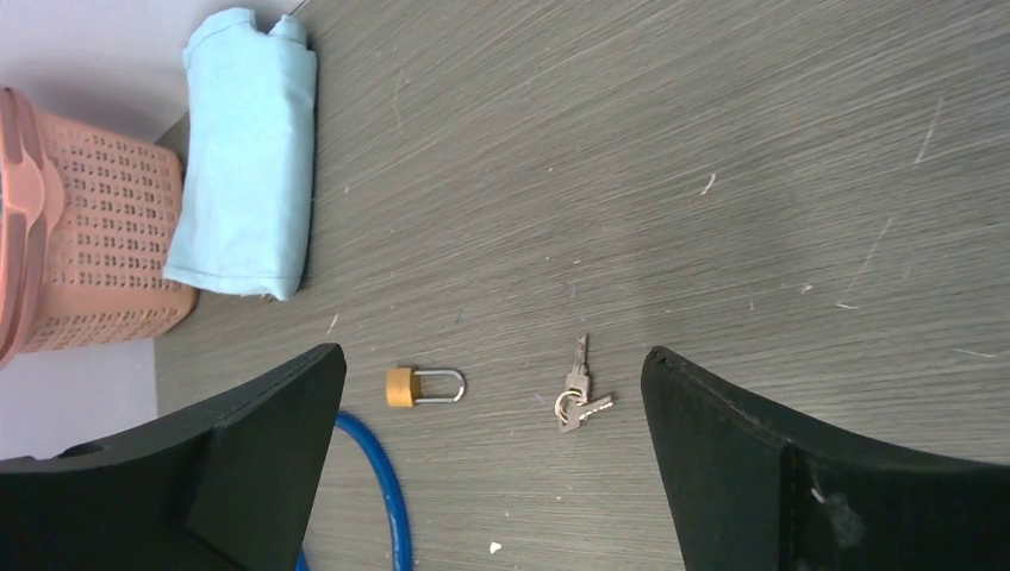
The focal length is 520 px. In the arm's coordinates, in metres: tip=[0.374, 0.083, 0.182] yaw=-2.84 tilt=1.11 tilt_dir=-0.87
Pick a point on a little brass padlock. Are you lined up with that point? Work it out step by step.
Little brass padlock: pixel (401, 377)
Where the gripper would land if lowered vertically: (680, 348)
Offset right in the image ≈ -0.209 m
Offset up in the image ≈ -0.023 m
Image right, in the arm's axes = (cos(yaw), sin(yaw)) = (cos(-2.84), sin(-2.84)) = (-0.955, -0.297)
Image up, in the arm's axes = (-sin(yaw), cos(yaw)) = (0.297, -0.955)
Move = offset right * image right + offset up * image up = -0.209 * (-0.955, -0.297) + (-0.023) * (0.297, -0.955) = (0.193, 0.084) m
New position = tip + move = (0.374, 0.083) + (0.193, 0.084) = (0.567, 0.167) m
Distance to move = sqrt(0.193^2 + 0.084^2) = 0.210 m
Lined up (within 0.02 m)? 0.210 >= 0.02, so no
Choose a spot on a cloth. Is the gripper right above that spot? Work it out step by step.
Cloth: pixel (239, 240)
Where the gripper would land if lowered vertically: (680, 348)
Offset right in the image ≈ -0.411 m
Offset up in the image ≈ 0.104 m
Image right, in the arm's axes = (cos(yaw), sin(yaw)) = (cos(-2.84), sin(-2.84)) = (-0.955, -0.297)
Image up, in the arm's axes = (-sin(yaw), cos(yaw)) = (0.297, -0.955)
Move = offset right * image right + offset up * image up = -0.411 * (-0.955, -0.297) + 0.104 * (0.297, -0.955) = (0.423, 0.023) m
New position = tip + move = (0.374, 0.083) + (0.423, 0.023) = (0.797, 0.106) m
Distance to move = sqrt(0.423^2 + 0.023^2) = 0.424 m
Lined up (within 0.02 m)? 0.424 >= 0.02, so no
